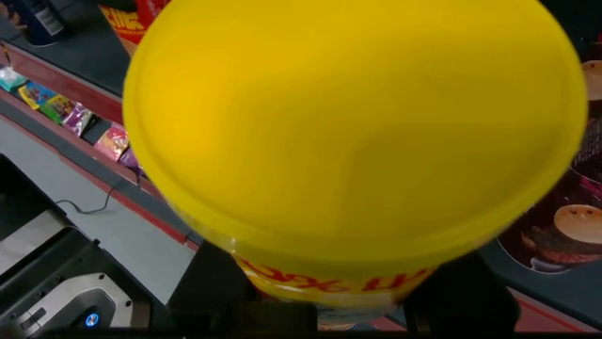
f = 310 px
the spot at pixel (287, 154) distance from viewpoint = 5.2 cm
the spot at pixel (171, 263) range from camera = 123.2 cm
depth at the spot at pixel (49, 102) = 103.8 cm
greater camera distance (the spot at pixel (392, 43), the spot at pixel (22, 247)) = the spot at pixel (22, 247)
